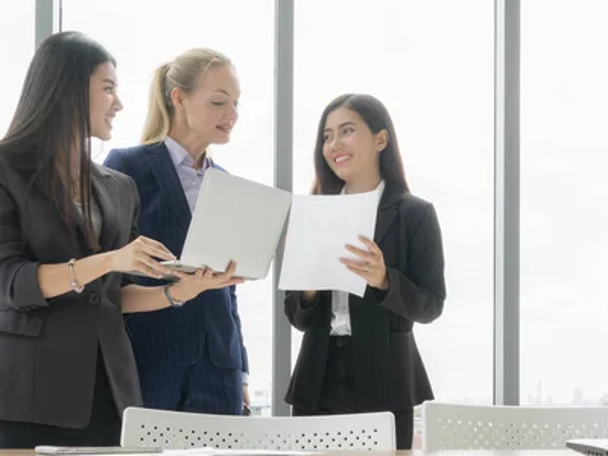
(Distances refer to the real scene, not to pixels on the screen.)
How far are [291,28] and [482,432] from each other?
72.8 inches

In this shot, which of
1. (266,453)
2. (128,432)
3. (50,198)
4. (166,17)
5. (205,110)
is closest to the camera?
(266,453)

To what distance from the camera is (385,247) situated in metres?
3.09

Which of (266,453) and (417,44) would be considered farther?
(417,44)

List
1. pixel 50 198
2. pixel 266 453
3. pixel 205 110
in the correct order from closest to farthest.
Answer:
pixel 266 453 < pixel 50 198 < pixel 205 110

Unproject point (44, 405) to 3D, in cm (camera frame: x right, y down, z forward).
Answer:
(-55, 37, 238)

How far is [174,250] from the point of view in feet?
9.59

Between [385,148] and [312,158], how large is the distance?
0.29 m

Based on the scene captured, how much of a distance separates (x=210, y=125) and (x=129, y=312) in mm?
596

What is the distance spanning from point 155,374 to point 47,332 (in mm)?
480

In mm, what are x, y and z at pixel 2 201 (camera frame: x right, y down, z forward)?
(-649, -57, 2419)

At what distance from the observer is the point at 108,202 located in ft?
8.58

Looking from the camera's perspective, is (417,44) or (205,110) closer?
(205,110)

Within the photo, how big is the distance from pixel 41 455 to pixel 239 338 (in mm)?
1412

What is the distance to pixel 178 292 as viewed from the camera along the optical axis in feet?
8.72

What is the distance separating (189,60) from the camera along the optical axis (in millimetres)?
3041

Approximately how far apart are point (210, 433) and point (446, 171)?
71.4 inches

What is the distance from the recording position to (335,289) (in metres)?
2.94

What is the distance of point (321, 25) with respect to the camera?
3626mm

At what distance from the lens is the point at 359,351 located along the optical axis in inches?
118

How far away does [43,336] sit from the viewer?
2.42m

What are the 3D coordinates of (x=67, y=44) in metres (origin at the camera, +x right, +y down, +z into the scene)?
(-0.55, -0.42, 2.59)

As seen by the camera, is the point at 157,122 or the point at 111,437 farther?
the point at 157,122
